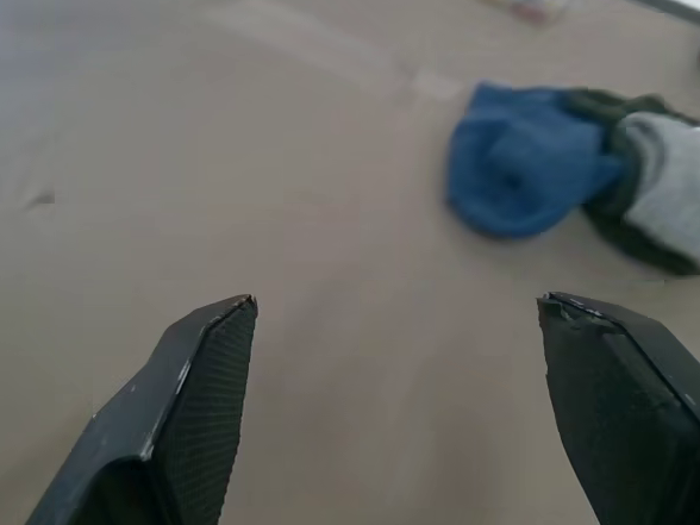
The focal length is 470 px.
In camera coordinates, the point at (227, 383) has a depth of 0.081 meters.
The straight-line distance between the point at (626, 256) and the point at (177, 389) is 0.239 meters.
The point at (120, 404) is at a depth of 0.063 meters.
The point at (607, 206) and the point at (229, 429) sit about 0.217 meters from each other.
